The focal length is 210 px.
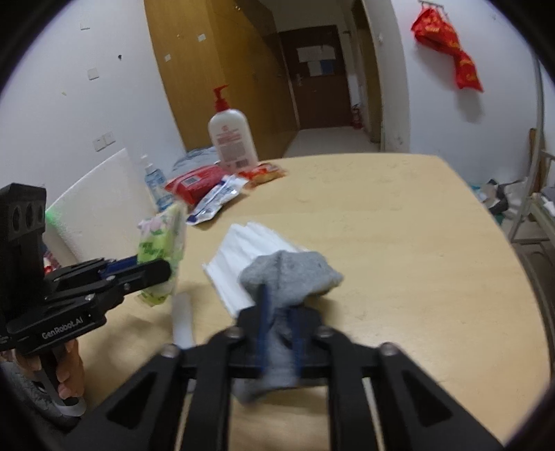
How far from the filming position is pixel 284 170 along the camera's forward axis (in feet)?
1.304

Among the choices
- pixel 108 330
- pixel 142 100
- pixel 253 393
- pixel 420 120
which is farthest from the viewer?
pixel 142 100

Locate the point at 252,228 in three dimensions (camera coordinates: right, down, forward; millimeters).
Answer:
(-31, -10, 250)

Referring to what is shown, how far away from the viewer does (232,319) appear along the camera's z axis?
18.5cm

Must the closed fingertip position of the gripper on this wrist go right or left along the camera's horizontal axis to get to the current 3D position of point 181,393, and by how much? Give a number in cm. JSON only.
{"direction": "left", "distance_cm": 3.6}

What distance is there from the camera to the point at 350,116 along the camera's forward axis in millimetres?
3321

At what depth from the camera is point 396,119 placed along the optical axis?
1.339 m

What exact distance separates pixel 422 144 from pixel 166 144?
1.993 metres

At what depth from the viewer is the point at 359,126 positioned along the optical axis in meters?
3.205

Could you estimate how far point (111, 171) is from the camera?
0.241 meters

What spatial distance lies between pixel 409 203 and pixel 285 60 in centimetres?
403.7

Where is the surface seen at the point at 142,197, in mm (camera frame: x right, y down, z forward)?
(-238, -68, 312)

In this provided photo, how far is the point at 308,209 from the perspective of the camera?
29.4cm

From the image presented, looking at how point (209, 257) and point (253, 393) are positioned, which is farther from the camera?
point (209, 257)

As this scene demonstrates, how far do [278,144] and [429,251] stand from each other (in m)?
2.583

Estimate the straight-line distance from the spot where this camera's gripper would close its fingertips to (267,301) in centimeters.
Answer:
3.2

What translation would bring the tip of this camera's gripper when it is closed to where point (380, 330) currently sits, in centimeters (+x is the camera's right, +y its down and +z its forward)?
(8.2, 4.0, 1.6)

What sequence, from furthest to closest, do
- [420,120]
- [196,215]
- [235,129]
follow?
[420,120]
[235,129]
[196,215]

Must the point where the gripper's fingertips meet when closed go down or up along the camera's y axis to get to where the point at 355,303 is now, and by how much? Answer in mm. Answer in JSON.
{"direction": "down", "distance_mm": 22}

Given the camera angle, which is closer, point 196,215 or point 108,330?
point 108,330

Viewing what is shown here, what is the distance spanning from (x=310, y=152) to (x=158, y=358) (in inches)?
113.20

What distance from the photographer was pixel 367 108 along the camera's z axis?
2422 mm

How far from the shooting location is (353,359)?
6.1 cm

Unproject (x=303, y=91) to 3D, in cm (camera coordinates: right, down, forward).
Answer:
(46.5, -263.8, 320.2)

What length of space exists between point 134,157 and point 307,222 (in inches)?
59.78

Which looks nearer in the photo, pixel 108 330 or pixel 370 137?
pixel 108 330

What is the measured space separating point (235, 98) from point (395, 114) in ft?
4.317
